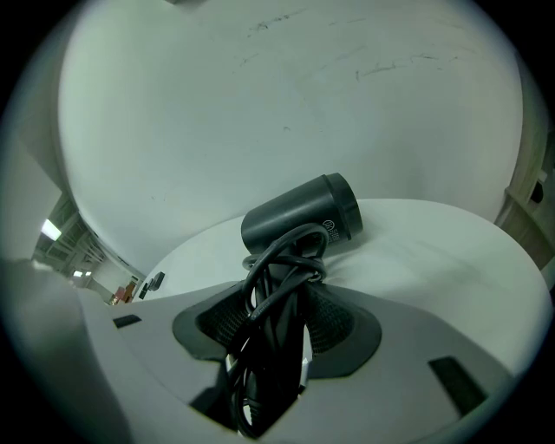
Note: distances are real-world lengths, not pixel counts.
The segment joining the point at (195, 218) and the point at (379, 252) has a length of 49.3 cm.
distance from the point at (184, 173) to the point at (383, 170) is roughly 48.7 cm
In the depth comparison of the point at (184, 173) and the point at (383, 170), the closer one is the point at (383, 170).
